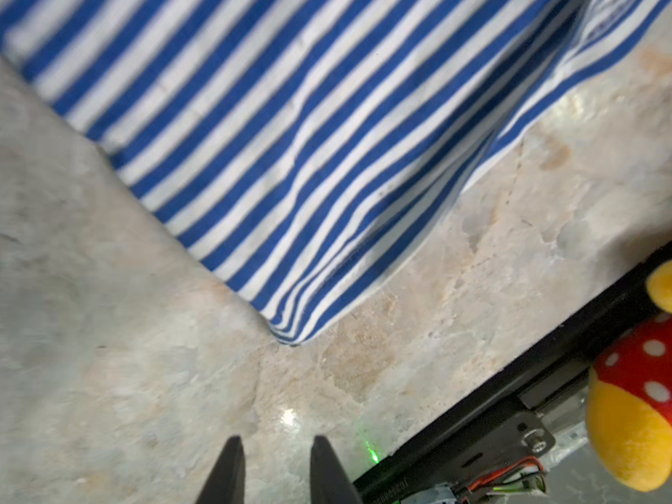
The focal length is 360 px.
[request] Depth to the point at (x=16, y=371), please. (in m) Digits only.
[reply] 0.12
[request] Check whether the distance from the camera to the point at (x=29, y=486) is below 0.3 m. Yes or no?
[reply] Yes
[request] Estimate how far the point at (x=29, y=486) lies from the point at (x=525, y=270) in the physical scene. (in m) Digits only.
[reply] 0.25
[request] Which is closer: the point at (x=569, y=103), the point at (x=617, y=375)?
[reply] point at (x=569, y=103)
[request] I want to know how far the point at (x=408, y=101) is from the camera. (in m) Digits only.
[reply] 0.12
